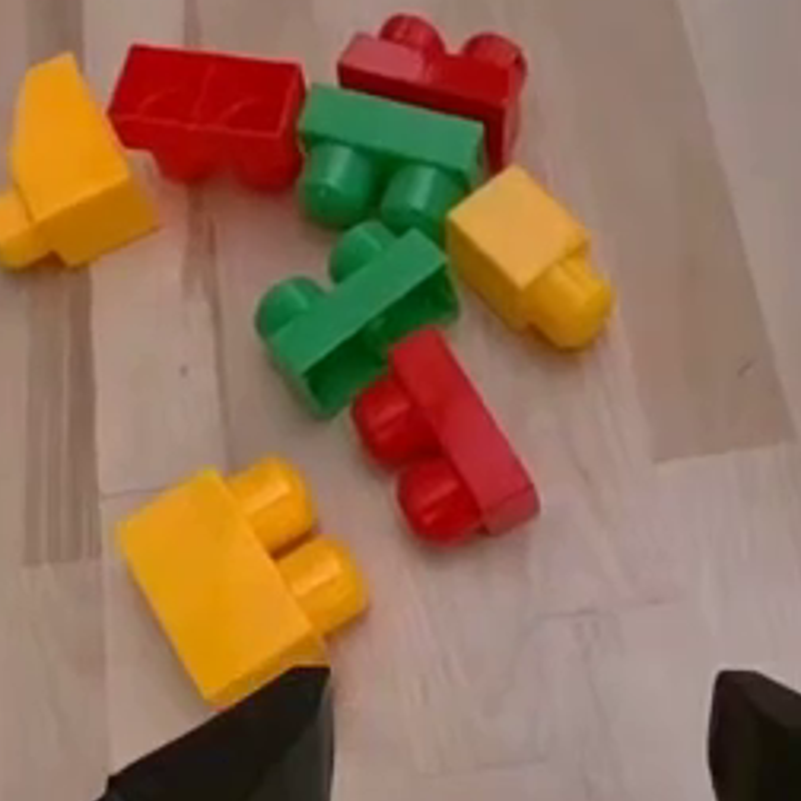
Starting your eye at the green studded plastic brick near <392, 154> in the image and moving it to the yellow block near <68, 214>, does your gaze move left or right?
Left.
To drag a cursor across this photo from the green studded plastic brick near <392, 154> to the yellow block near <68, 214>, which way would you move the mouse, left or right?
Left.
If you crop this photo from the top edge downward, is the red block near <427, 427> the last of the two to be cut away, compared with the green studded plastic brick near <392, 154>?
Yes.
